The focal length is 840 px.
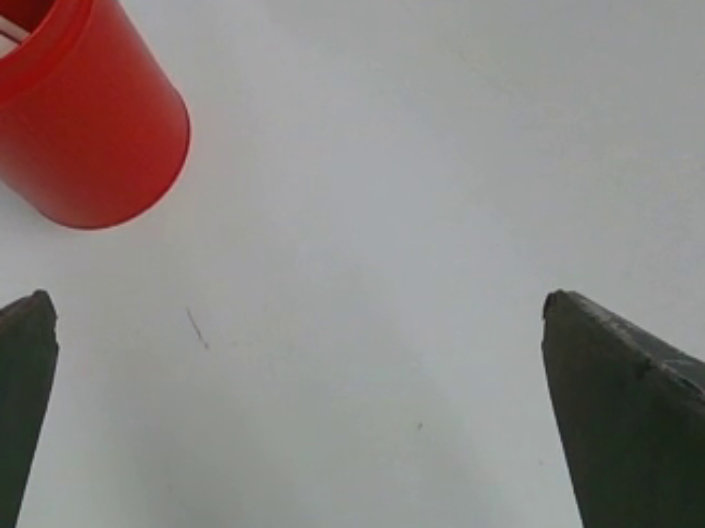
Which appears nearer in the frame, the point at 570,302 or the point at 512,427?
the point at 570,302

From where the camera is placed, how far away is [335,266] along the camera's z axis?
44.0 centimetres

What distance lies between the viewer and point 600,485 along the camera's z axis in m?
0.12

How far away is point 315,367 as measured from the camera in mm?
423

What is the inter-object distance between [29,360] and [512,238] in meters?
0.33

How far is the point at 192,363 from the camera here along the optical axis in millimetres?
433

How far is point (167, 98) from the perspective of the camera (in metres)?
0.45

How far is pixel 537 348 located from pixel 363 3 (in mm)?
226

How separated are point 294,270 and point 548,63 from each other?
0.18 metres

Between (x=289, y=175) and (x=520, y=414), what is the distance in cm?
17.4

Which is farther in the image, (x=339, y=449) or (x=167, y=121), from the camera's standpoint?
(x=167, y=121)

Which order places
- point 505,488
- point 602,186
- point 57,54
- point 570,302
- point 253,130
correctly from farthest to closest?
point 253,130
point 602,186
point 505,488
point 57,54
point 570,302

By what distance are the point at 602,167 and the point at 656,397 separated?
348mm

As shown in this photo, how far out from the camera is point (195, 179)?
0.47m

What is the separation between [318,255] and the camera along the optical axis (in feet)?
1.45

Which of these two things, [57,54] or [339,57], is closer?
[57,54]

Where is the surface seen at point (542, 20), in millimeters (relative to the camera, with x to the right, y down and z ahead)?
(105, -136, 468)

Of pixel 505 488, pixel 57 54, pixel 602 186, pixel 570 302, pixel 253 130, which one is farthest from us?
pixel 253 130

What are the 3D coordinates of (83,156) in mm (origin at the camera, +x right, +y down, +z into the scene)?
(-130, -52, 398)

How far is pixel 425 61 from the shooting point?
18.58 inches

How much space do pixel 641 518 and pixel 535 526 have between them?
0.945 feet

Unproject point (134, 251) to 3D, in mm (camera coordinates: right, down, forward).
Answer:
(-121, -7, 461)

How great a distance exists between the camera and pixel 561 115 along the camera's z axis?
1.470 feet
